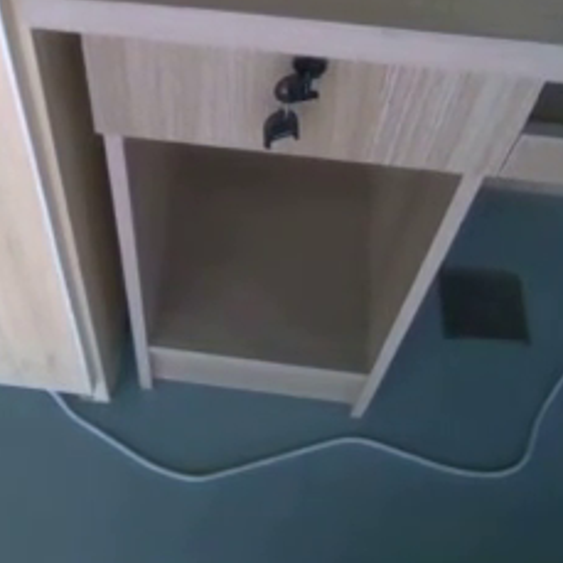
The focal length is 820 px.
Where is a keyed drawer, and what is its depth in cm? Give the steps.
Pixel: (406, 116)
Endpoints: (92, 86), (521, 127)
Apparent size = √((521 - 92)² + (127 - 86)²) = 431 px
True size ≈ 27.3 cm
Depth = focal length · true size / apparent size = 820 · 27.3 / 431 = 51.9 cm
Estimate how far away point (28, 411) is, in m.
0.979
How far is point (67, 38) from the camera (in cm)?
54.3
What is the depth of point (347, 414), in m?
0.987
